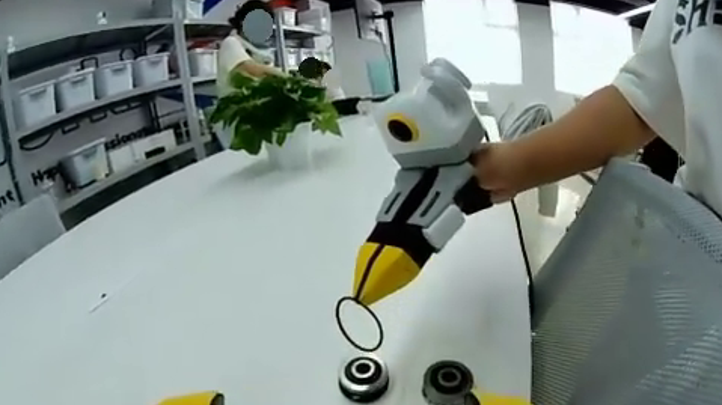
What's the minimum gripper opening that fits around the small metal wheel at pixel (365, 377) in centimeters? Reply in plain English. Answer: 4 cm, roughly.
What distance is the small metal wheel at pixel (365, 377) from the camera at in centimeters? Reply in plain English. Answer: 25 cm from the camera.
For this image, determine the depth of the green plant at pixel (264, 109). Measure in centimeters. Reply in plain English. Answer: I'd say 77 cm.
